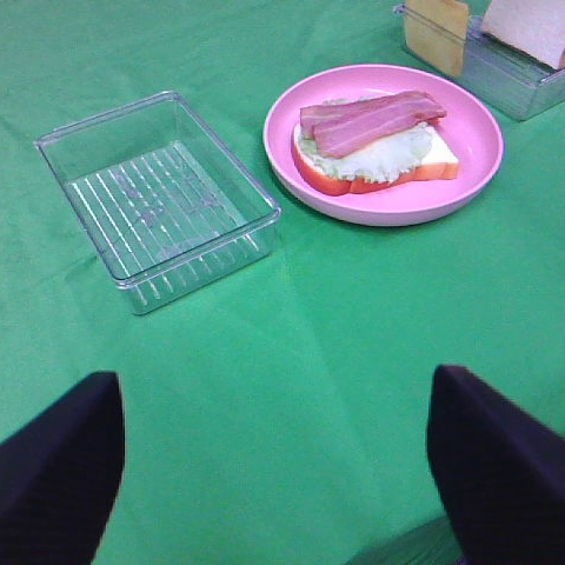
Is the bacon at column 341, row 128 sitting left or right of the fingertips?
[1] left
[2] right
2

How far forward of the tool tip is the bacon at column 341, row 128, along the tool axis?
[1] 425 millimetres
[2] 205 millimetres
1

